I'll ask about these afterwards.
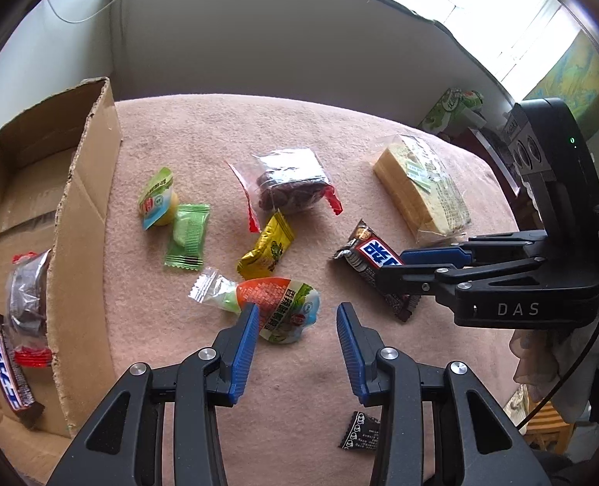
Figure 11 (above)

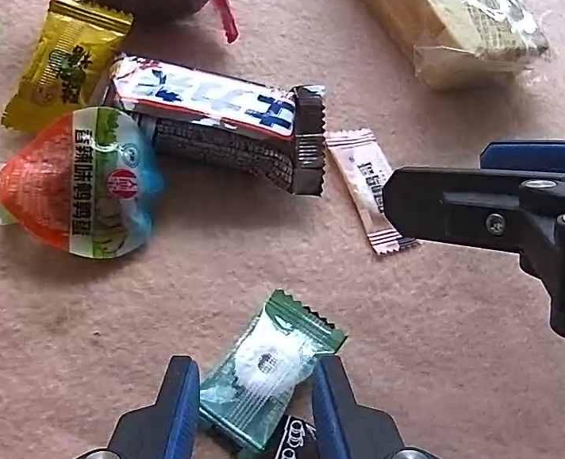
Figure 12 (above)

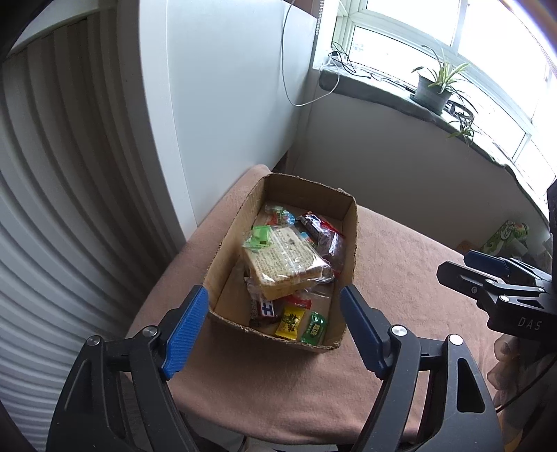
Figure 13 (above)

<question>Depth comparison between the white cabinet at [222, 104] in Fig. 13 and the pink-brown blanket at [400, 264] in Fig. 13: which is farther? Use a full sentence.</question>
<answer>Between the white cabinet at [222, 104] in Fig. 13 and the pink-brown blanket at [400, 264] in Fig. 13, the more distant from the lens is the pink-brown blanket.</answer>
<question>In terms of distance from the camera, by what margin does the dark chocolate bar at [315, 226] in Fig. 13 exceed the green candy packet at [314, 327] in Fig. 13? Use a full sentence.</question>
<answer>Seen from the camera, the dark chocolate bar at [315, 226] in Fig. 13 lies further off than the green candy packet at [314, 327] in Fig. 13 by about 8.7cm.</answer>
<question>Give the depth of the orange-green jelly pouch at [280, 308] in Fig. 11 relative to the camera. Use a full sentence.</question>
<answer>The photo places the orange-green jelly pouch at [280, 308] in Fig. 11 at a depth of 11.9cm.</answer>
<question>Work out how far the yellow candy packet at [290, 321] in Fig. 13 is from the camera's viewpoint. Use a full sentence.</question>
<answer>Relative to the camera, the yellow candy packet at [290, 321] in Fig. 13 sits at a depth of 25.9cm.</answer>
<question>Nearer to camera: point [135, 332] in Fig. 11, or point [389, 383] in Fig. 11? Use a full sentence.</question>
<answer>From the camera's viewpoint, the closer of point [135, 332] in Fig. 11 and point [389, 383] in Fig. 11 is point [389, 383] in Fig. 11.</answer>
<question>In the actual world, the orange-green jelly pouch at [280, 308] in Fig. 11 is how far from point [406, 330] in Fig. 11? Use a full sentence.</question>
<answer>The Euclidean distance from the orange-green jelly pouch at [280, 308] in Fig. 11 to point [406, 330] in Fig. 11 measures 10.7cm.</answer>
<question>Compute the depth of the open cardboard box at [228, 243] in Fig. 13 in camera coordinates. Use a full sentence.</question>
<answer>From the lens, the open cardboard box at [228, 243] in Fig. 13 is about 28.5cm away.</answer>
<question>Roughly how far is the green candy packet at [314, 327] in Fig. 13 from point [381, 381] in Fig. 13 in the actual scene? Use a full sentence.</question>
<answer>The actual distance between the green candy packet at [314, 327] in Fig. 13 and point [381, 381] in Fig. 13 is close to 13.7cm.</answer>
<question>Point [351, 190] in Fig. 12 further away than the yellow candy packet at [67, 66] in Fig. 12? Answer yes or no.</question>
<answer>yes</answer>
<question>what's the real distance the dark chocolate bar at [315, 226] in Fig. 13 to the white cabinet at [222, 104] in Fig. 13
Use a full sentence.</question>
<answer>Going straight from the dark chocolate bar at [315, 226] in Fig. 13 to the white cabinet at [222, 104] in Fig. 13 covers 24.6cm.</answer>
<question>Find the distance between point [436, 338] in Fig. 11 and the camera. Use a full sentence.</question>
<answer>The depth of point [436, 338] in Fig. 11 is 16.5cm.</answer>
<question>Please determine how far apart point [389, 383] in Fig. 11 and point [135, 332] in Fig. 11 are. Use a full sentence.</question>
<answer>The actual distance between point [389, 383] in Fig. 11 and point [135, 332] in Fig. 11 is close to 13.3cm.</answer>
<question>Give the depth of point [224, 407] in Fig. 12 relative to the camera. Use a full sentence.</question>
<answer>Point [224, 407] in Fig. 12 appears at a camera distance of 12.5cm.</answer>
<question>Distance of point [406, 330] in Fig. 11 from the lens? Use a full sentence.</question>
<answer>The camera sees point [406, 330] in Fig. 11 at a depth of 16.1cm.</answer>
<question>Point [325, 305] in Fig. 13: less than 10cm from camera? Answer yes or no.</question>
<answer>no</answer>
